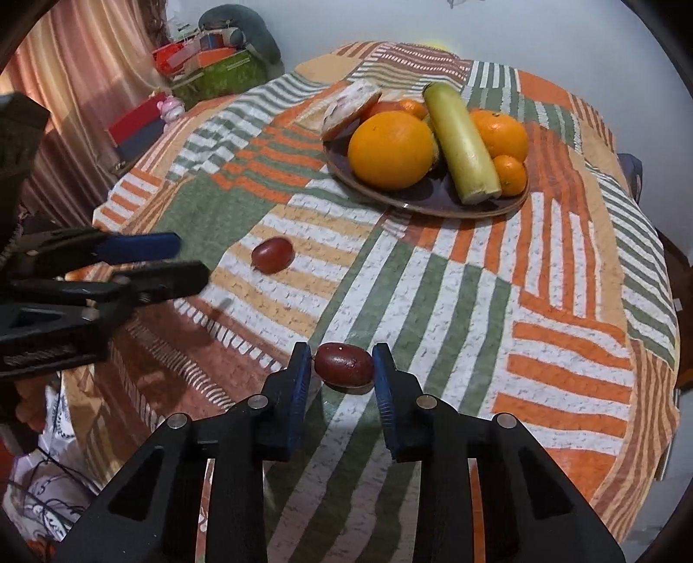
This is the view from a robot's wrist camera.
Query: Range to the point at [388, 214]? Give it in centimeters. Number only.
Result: 18.6
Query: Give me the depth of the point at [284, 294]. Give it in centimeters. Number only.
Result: 15.8
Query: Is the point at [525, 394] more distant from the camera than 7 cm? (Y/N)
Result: Y
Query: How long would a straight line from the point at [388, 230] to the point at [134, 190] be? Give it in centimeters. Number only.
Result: 35.4
